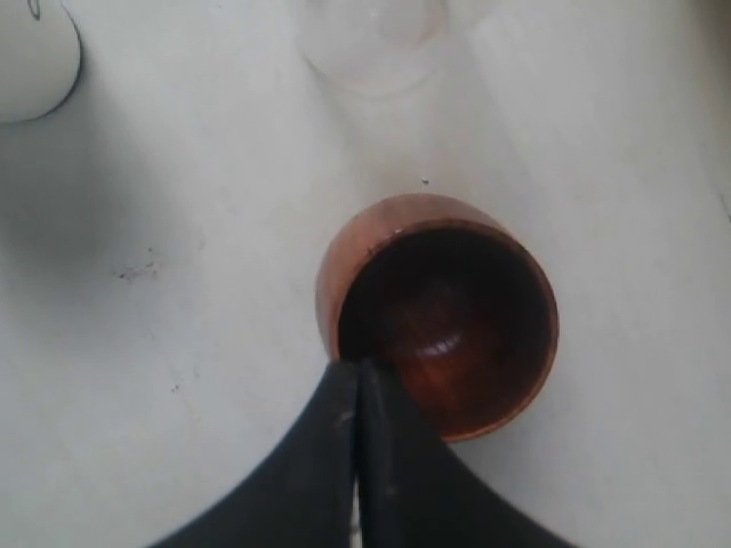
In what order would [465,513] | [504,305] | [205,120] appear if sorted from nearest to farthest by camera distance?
1. [465,513]
2. [504,305]
3. [205,120]

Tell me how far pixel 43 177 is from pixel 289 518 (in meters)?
0.205

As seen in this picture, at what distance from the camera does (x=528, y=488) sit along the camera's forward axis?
251 millimetres

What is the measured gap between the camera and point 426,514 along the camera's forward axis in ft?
0.215

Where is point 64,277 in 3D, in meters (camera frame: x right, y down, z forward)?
(-0.120, 0.011, 0.228)

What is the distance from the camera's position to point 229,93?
0.726ft

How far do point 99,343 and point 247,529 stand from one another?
19.6cm

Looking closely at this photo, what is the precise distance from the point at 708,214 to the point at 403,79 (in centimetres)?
14.0

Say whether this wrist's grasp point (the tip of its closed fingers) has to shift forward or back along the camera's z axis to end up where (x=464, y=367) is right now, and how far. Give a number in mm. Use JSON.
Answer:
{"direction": "forward", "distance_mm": 81}

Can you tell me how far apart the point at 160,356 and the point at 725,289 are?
0.241 meters

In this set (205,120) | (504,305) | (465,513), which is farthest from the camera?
(205,120)

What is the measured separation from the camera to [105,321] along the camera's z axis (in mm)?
231

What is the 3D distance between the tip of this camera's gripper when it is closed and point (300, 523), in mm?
58

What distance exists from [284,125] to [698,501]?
24.7 centimetres

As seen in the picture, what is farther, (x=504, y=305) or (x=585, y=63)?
(x=585, y=63)

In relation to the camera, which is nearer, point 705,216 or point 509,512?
point 509,512

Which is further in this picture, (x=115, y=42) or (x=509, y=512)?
(x=115, y=42)

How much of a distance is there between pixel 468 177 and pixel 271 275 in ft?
0.297

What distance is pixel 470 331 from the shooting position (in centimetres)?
21.5

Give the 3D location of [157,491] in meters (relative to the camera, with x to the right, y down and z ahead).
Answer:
(-0.088, 0.103, 0.242)

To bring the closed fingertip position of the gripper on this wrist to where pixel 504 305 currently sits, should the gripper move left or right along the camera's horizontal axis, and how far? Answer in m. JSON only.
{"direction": "right", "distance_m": 0.049}

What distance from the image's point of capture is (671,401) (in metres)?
0.249

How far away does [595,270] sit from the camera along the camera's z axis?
0.239 meters

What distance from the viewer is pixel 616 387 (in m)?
0.247

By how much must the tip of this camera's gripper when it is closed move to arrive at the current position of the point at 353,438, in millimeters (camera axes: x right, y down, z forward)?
(-1, -2, -30)

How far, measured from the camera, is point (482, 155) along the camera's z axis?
230 millimetres

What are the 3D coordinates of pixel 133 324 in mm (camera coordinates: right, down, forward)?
(-94, 31, 232)
